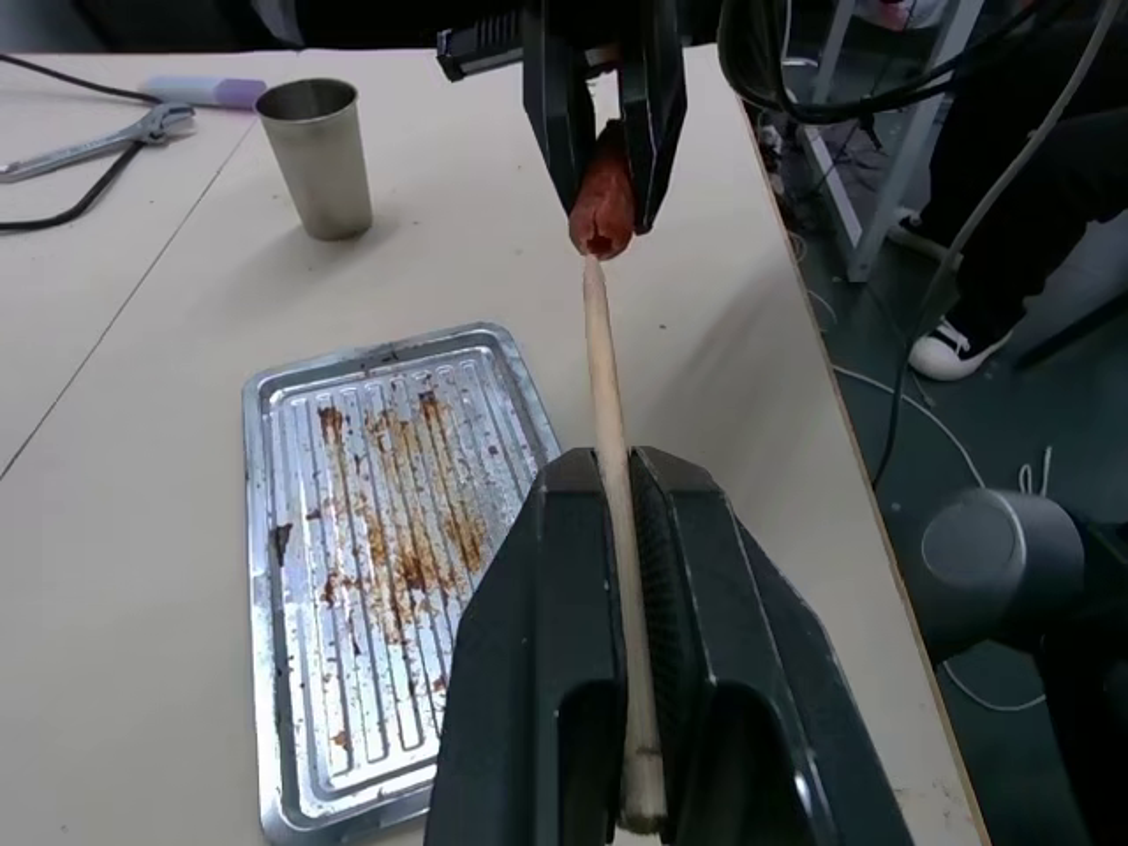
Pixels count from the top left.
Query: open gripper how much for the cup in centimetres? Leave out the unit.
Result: 4.8
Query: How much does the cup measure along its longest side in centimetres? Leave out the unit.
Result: 9.4
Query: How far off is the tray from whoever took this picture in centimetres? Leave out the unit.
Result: 32.3
